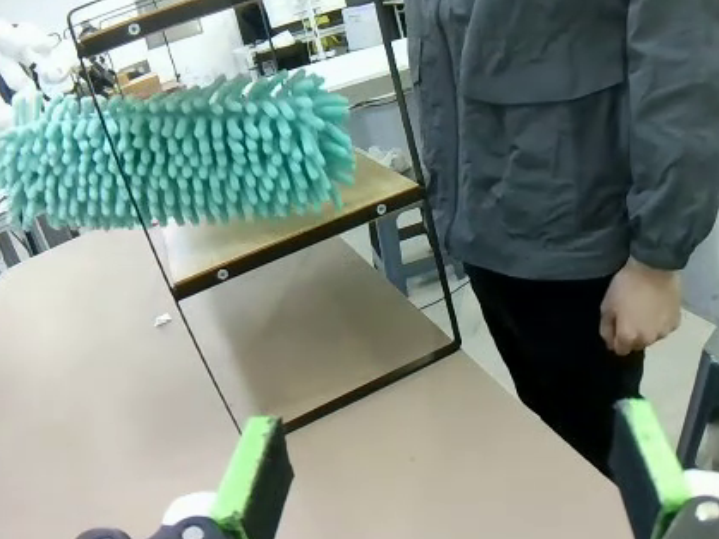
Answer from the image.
Quick one: depth of the grey jacket located at <579, 74>? Measure in mm. Leave out the unit. 520
Quick one: depth of the shelf located at <287, 215>? Measure in mm. Leave out the unit. 447
Quick one: depth of the duster located at <169, 153>? Measure in mm. Leave out the unit. 426
Quick one: depth of the surface at <366, 96>? Measure in mm. Leave out the unit. 1954
